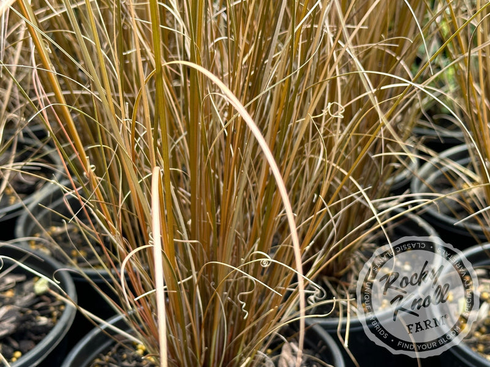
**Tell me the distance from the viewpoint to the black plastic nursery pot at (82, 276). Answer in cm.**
57 cm, roughly.

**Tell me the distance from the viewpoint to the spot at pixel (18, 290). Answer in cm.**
60 cm, roughly.

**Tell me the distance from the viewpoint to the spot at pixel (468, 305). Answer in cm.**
57 cm, roughly.

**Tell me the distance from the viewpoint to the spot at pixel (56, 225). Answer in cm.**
68 cm, roughly.

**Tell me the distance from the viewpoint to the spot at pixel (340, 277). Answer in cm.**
61 cm, roughly.

